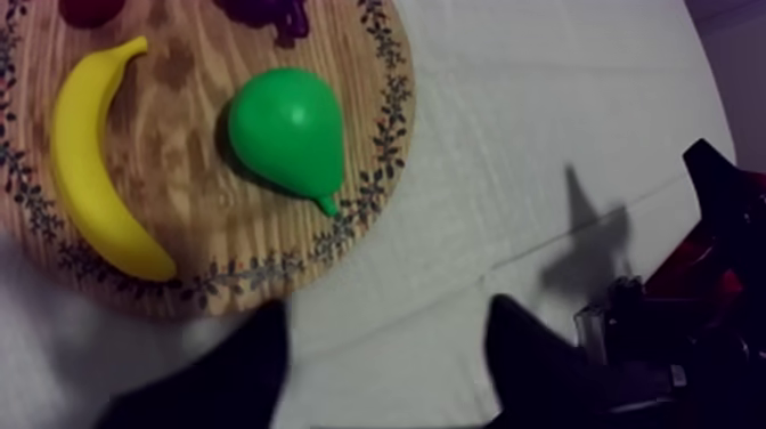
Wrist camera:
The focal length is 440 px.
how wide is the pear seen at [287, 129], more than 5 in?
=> no
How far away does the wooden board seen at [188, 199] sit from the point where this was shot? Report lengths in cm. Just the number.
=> 26
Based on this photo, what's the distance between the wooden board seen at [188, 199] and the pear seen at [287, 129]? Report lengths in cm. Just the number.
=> 8
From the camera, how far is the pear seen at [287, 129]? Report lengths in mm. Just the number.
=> 240
